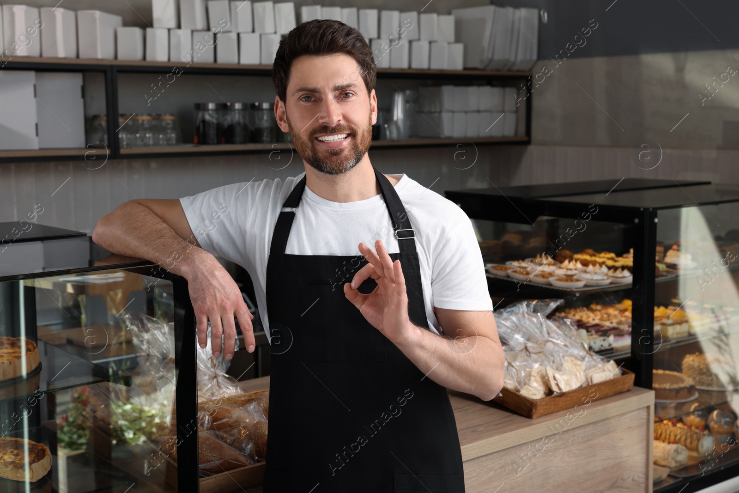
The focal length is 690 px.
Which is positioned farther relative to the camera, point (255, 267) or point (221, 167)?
point (221, 167)

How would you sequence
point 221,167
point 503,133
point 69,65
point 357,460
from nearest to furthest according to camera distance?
1. point 357,460
2. point 69,65
3. point 221,167
4. point 503,133

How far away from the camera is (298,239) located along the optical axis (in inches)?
58.1

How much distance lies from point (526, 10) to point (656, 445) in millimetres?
3012

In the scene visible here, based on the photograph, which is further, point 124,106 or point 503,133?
point 503,133

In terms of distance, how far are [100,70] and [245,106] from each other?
29.1 inches

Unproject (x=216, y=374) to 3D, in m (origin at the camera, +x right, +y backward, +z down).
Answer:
(-0.39, -1.76, 0.32)

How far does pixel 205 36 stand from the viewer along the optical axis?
342 centimetres

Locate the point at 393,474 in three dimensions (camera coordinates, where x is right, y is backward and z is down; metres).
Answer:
(0.05, -1.41, 0.47)

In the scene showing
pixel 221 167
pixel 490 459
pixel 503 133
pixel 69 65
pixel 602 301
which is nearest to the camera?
pixel 490 459

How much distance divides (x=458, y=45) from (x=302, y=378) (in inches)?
133

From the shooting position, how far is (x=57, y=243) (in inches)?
55.2

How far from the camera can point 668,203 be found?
218cm

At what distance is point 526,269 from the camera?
95.1 inches

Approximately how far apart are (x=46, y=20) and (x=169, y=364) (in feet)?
7.71

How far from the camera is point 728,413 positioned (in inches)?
103

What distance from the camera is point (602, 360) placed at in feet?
6.81

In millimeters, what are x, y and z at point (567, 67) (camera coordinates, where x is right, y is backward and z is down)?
(1254, -4383, -1133)

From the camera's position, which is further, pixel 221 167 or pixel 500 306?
pixel 221 167

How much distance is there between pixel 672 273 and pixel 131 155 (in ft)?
7.84

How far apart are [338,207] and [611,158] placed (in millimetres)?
3034

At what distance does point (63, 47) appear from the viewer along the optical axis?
305 centimetres

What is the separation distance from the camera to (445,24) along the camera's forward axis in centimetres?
438
